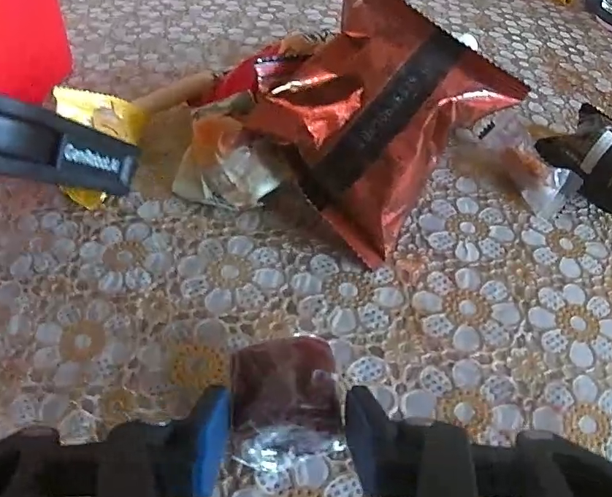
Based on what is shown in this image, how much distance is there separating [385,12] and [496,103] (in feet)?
0.182

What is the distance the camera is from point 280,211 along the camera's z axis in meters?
0.242

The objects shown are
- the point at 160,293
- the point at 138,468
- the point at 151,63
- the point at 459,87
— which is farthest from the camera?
the point at 151,63

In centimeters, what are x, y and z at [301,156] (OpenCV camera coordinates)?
(-0.1, -3.5, 20.3)

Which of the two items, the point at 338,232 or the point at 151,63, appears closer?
the point at 338,232

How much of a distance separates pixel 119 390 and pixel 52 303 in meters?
0.054

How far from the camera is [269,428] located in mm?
127

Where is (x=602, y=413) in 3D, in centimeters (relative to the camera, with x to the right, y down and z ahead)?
(10.9, 5.9, 17.2)

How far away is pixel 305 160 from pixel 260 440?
4.33 inches

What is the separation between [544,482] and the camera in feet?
0.234

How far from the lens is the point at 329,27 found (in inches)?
14.88

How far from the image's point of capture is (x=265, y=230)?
23.3 cm

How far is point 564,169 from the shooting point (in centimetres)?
24.2

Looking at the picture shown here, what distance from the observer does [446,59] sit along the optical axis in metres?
0.190

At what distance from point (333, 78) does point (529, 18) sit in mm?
314

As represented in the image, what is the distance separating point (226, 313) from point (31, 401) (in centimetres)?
8.2

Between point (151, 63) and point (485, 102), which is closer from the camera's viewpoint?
point (485, 102)

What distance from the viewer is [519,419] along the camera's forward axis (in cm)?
17.2

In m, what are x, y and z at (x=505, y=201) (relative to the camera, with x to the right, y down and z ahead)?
(0.096, -0.023, 0.248)

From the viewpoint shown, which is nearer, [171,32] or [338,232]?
[338,232]

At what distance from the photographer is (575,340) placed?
19.4 cm

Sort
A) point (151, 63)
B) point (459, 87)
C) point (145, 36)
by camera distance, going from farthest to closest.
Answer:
1. point (145, 36)
2. point (151, 63)
3. point (459, 87)

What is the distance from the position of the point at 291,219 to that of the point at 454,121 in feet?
0.272
